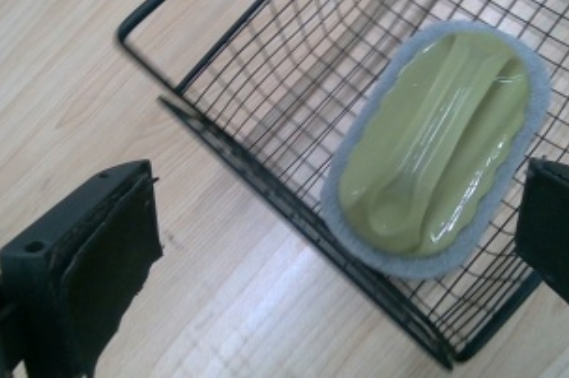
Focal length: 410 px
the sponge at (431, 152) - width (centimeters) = 7.5
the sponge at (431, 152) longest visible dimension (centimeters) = 13.0
